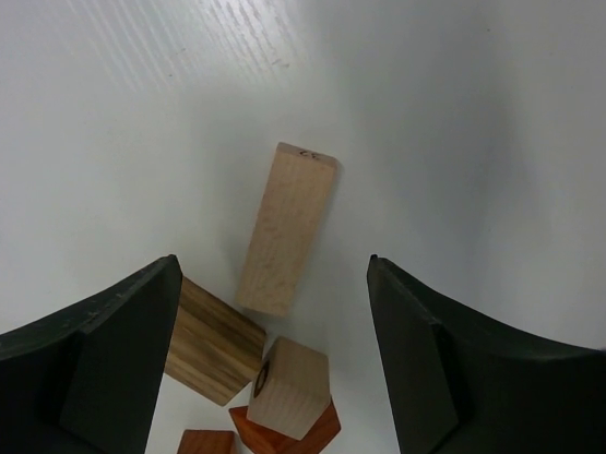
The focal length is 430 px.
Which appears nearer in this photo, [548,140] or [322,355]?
[548,140]

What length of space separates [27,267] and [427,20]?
210mm

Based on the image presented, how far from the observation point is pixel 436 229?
19.0 cm

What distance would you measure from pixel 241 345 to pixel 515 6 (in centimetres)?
17.4

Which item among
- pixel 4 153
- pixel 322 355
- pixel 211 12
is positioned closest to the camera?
pixel 211 12

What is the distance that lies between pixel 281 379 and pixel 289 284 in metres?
0.045

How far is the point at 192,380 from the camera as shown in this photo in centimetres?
19.2

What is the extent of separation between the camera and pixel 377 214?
18.7 cm

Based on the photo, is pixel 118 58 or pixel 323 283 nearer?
pixel 118 58

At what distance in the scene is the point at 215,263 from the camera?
0.656 feet

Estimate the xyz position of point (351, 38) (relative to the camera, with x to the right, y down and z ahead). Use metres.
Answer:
(0.018, -0.070, 0.157)

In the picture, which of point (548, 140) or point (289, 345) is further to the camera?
point (289, 345)

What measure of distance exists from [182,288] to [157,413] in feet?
0.315

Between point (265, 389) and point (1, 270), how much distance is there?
0.466 feet

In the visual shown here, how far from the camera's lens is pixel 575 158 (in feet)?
0.572

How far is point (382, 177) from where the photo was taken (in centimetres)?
18.0

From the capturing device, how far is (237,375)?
19.1cm

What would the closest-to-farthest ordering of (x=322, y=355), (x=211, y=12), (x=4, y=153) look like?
(x=211, y=12) < (x=4, y=153) < (x=322, y=355)

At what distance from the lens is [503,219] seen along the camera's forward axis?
18.7cm

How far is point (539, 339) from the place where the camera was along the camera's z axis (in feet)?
0.263

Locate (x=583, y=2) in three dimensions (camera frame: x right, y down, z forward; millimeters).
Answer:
(99, -79, 150)

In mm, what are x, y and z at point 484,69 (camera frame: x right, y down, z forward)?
(68, -59, 161)
